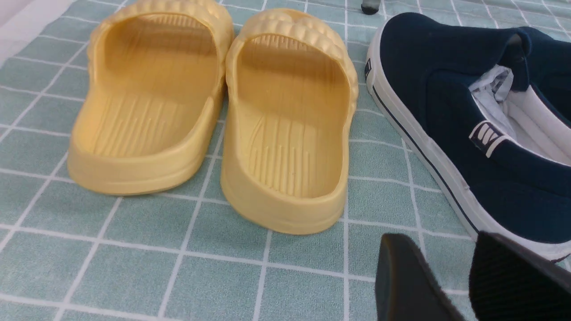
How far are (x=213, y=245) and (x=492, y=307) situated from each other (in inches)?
8.92

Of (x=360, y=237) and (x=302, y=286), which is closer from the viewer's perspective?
(x=302, y=286)

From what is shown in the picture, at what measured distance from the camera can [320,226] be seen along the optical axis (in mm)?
307

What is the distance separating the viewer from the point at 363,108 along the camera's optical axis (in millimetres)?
467

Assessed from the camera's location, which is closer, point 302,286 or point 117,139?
point 302,286

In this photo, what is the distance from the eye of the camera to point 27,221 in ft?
0.99

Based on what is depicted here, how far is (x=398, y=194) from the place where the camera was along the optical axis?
376mm

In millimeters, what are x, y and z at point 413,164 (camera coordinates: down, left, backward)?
(-1, -129, -416)

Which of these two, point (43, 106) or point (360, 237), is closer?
point (360, 237)

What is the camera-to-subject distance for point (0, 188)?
0.33 m

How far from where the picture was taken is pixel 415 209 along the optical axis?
14.23 inches

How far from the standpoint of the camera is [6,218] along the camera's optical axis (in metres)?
0.30

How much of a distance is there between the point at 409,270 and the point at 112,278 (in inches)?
9.14

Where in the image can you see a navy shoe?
(446, 111)

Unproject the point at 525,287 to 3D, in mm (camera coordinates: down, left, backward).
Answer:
(28, -55, -93)

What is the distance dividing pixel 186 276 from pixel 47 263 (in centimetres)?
9.5

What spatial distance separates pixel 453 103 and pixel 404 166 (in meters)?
0.09

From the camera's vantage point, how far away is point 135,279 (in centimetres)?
27.0
